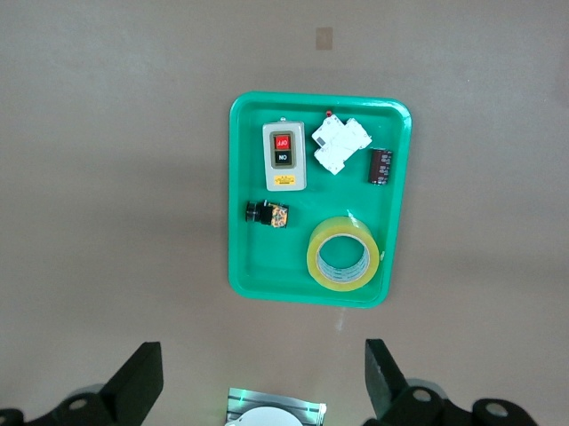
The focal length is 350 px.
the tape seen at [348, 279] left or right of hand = right
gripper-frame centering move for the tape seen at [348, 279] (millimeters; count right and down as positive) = (107, 70)
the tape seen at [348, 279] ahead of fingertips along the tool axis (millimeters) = 378
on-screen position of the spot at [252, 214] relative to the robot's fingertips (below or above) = above
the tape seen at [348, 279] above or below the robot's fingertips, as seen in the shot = above
